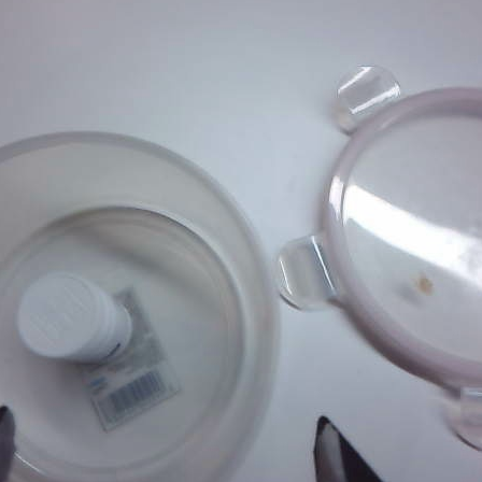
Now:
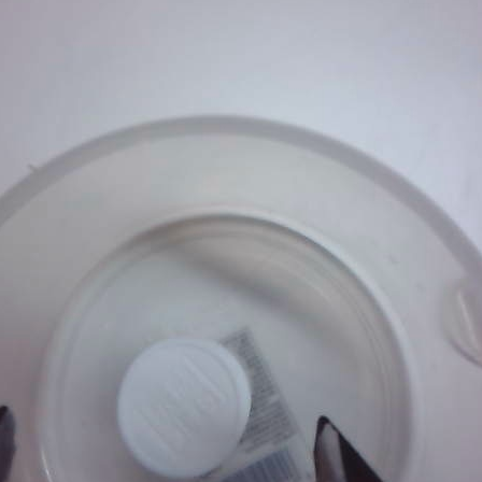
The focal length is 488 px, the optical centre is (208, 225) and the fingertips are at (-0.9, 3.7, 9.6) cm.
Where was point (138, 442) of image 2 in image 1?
[29, 337]
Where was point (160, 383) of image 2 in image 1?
[45, 299]
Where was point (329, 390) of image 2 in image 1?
[190, 328]
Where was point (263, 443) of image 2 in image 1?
[139, 367]
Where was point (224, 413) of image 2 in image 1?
[86, 318]
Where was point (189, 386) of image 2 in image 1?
[64, 301]
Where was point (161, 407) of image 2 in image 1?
[45, 314]
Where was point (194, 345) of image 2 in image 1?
[70, 276]
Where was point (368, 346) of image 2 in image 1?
[218, 298]
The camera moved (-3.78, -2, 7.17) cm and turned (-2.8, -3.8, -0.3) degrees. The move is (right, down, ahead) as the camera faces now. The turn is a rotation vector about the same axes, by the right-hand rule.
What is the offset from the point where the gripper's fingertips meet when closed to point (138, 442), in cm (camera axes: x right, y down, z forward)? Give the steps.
Match in image 1: (29, 337)
Lens distortion: small
With the camera's turn undone = (29, 337) rotated by (2.8, 3.8, 0.3) degrees = (66, 309)
Shift in y = 309 − 442 = -133 px
Pixels from centre = 309 − 225 = 84 px
Depth = (focal length × move down − pixels from centre × move ahead) / shift = (488 × (-2) − 84 × 7.17) / (-133) = (-976 − 602.28) / (-133) = -1578.28 / (-133) = 11.9 cm
Right of the camera = (x − centre x) × depth / focal length = (138 − 208) × 11.9 / 488 = -1.7 cm
Down from the camera = (y − centre y) × depth / focal length = (442 − 225) × 11.9 / 488 = 5.3 cm
From the fingertips = (right, down, depth) − fingertips = (-1.7, 5.3, 11.9) − (-0.9, 3.7, 9.6) = (-0.8, 1.6, 2.3) cm
Between the fingers? no
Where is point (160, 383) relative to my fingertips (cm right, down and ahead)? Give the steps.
Match in image 1: (45, 299)
Lens distortion: small
With the camera's turn undone = (45, 299) rotated by (2.8, 3.8, 0.3) degrees = (81, 273)
Shift in y = 273 − 383 = -110 px
Pixels from centre = 273 − 225 = 48 px
Depth = (focal length × move down − pixels from centre × move ahead) / shift = (488 × (-2) − 48 × 7.17) / (-110) = (-976 − 344.16) / (-110) = -1320.16 / (-110) = 12.0 cm
Right of the camera = (x − centre x) × depth / focal length = (160 − 208) × 12.0 / 488 = -1.2 cm
Down from the camera = (y − centre y) × depth / focal length = (383 − 225) × 12.0 / 488 = 3.9 cm
From the fingertips = (right, down, depth) − fingertips = (-1.2, 3.9, 12.0) − (-0.9, 3.7, 9.6) = (-0.3, 0.2, 2.4) cm
Between the fingers? no
